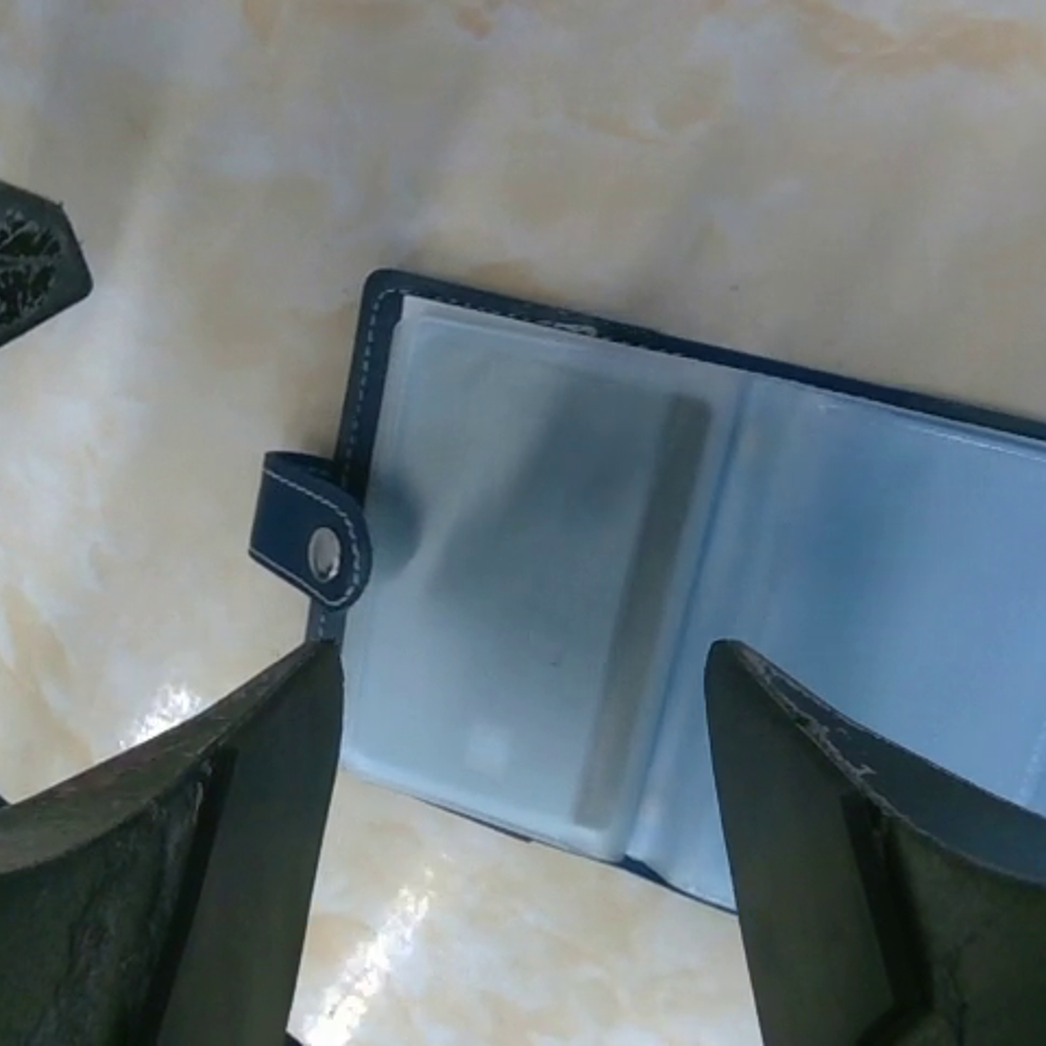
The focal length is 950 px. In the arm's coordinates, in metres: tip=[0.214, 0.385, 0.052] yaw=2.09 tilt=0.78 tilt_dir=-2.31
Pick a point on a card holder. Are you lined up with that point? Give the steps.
Card holder: pixel (606, 495)
Where the gripper would land if lowered straight down: (572, 616)
Offset right in the picture ≈ 0.007 m
Offset up in the picture ≈ 0.024 m
Picture right, in the arm's axes = (cos(yaw), sin(yaw)) = (cos(2.09), sin(2.09)) = (-0.496, 0.868)
Picture up, in the arm's axes = (-sin(yaw), cos(yaw)) = (-0.868, -0.496)
Move = offset right · picture right + offset up · picture up = 0.007 · (-0.496, 0.868) + 0.024 · (-0.868, -0.496) = (-0.024, -0.006) m
New position = tip + move = (0.214, 0.385) + (-0.024, -0.006) = (0.190, 0.379) m
Length of the move = √((-0.024)² + (-0.006)²) = 0.025 m
Lined up (within 0.02 m)? 0.025 ≥ 0.02, so no
